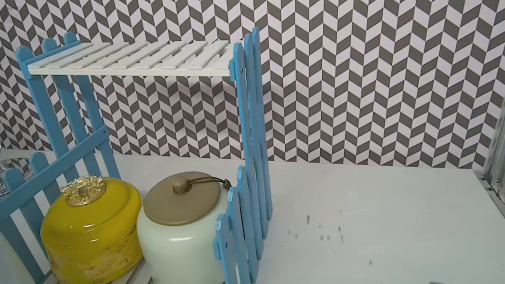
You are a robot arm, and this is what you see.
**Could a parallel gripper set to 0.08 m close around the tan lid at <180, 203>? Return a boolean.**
true

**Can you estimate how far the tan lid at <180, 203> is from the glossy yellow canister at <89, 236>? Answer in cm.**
~12.1 cm

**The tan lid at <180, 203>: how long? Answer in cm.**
~9.7 cm

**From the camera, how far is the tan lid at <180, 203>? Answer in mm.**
~384 mm

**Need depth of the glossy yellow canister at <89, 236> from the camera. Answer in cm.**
~38.8 cm

